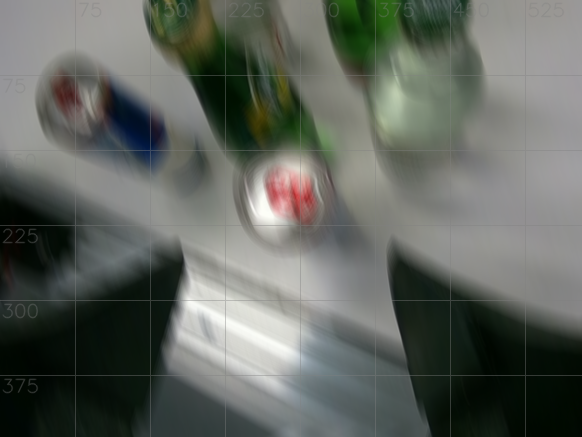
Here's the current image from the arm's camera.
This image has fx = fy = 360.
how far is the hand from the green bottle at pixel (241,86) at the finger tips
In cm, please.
10.3

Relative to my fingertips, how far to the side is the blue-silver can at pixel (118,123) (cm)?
11.5 left

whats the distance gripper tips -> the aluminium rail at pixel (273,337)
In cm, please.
17.4

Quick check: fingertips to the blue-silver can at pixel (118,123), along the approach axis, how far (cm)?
11.7

